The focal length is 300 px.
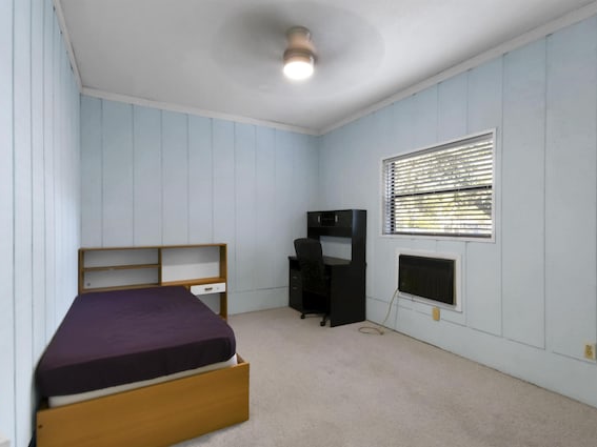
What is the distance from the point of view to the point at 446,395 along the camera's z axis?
2.15 metres

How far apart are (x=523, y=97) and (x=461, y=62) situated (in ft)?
2.22

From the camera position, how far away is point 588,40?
6.83ft

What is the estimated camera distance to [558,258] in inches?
86.9

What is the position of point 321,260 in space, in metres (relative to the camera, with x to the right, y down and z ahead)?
(0.27, 0.44, 3.57)

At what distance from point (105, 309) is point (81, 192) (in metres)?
1.59

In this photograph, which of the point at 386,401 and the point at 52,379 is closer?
the point at 52,379

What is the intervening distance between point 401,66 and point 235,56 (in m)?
1.53

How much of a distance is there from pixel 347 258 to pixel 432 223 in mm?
1245

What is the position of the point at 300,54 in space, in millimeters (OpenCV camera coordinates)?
(14, -1317, 2333)

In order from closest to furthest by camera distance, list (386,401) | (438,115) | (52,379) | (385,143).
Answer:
(52,379) < (386,401) < (438,115) < (385,143)

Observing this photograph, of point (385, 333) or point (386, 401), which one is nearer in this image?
point (386, 401)

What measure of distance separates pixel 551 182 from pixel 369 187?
187 centimetres

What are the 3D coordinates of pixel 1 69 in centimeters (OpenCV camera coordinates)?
(-103, -53, 102)

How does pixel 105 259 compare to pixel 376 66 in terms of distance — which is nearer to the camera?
pixel 376 66

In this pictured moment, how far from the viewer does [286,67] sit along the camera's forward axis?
8.00ft

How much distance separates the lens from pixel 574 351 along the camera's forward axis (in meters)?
2.12

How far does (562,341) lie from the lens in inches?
85.6

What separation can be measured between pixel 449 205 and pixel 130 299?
10.4ft

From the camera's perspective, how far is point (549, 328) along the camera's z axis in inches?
88.3

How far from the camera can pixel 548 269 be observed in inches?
88.9

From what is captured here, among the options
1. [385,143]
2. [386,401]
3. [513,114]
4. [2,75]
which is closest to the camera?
[2,75]

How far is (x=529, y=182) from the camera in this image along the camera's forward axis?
7.75 ft
